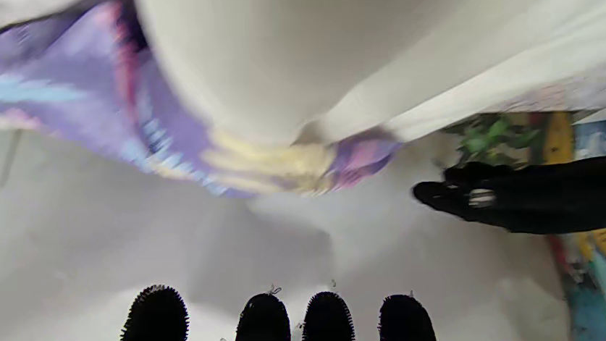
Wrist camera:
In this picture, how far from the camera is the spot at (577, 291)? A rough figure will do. 97 centimetres.
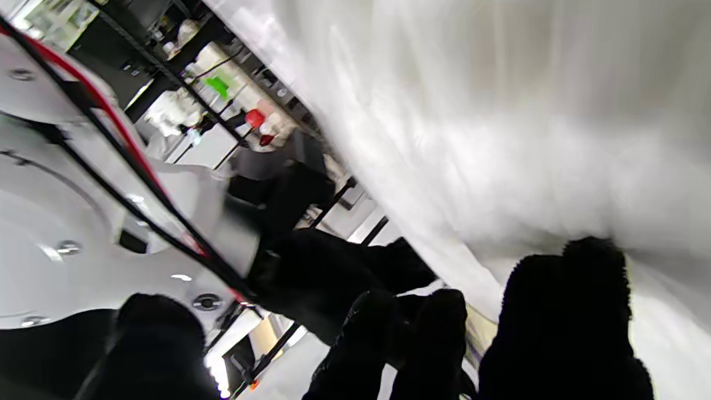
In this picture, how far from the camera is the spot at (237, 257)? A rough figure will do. 21 centimetres.
